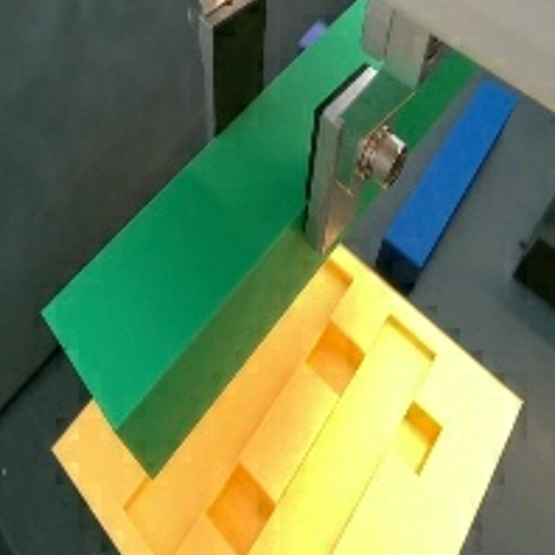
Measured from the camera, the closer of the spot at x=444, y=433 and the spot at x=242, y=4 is the spot at x=242, y=4.
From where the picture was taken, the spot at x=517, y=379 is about 38 centimetres away.
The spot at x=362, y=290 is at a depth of 34 centimetres.
